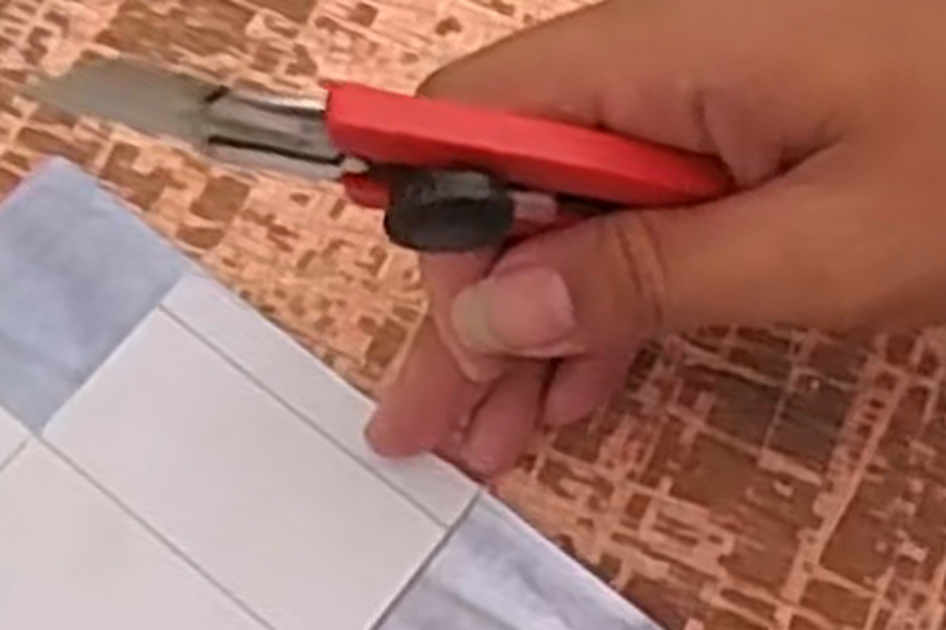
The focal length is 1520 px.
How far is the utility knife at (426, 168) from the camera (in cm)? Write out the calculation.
Edges: (44, 80), (702, 204)
Physical size across the view ~ 10.8 cm
Size in pixels = sqrt((702 - 44)**2 + (204 - 80)**2) = 670 px
Distance = focal length * physical size / size in pixels = 1520 * 10.8 / 670 = 24.5 cm
